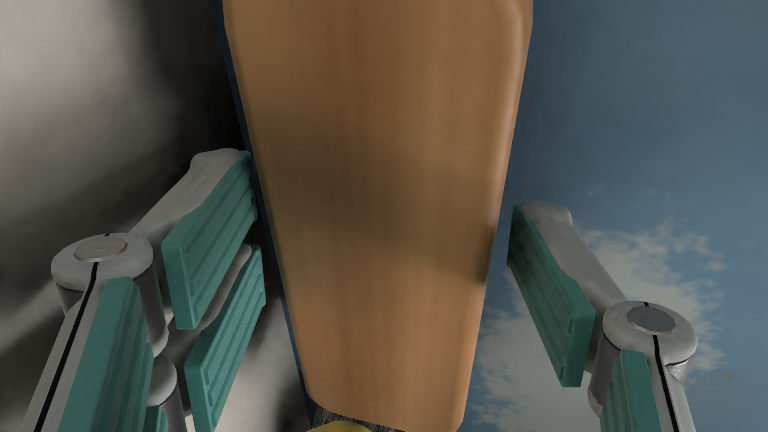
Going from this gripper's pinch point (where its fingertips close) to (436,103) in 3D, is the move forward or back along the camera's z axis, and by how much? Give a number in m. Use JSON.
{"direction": "back", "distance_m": 0.032}

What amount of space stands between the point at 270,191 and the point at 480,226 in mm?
48

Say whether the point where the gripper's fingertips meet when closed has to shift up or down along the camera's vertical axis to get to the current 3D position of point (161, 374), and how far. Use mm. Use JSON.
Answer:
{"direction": "down", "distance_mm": 18}

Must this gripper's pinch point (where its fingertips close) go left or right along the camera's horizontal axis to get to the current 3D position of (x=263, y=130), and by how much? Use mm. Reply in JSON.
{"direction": "left", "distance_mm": 25}

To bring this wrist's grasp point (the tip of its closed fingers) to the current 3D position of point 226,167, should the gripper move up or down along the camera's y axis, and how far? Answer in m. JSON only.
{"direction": "up", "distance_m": 0.022}

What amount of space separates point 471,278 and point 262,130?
57 millimetres

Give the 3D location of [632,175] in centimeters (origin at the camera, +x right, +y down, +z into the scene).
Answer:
(6.5, -1.1, 14.6)

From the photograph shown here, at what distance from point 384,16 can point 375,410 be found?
13.7 centimetres

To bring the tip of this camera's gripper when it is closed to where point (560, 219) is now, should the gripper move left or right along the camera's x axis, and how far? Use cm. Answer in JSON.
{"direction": "right", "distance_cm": 4.1}

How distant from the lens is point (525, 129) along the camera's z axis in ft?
0.477

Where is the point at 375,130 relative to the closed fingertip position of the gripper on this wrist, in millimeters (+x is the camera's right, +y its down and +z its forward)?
(-2, -27, -25)

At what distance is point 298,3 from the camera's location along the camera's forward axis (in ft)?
0.308

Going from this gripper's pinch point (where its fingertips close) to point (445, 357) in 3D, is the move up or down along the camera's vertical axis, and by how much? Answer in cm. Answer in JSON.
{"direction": "down", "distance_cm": 2.8}

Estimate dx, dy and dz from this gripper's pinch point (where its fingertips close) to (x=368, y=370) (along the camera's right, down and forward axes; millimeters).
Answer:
(-5, 36, 39)

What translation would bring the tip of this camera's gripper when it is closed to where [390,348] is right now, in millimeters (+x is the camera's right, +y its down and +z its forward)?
(2, 26, 27)

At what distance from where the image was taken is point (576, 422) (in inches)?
9.28

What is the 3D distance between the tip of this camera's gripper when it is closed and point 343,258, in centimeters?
1.1

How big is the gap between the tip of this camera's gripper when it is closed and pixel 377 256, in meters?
0.002

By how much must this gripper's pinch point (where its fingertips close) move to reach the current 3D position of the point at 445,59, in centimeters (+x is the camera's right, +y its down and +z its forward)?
(1.0, -3.7, -3.9)

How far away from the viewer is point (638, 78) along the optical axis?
128 mm
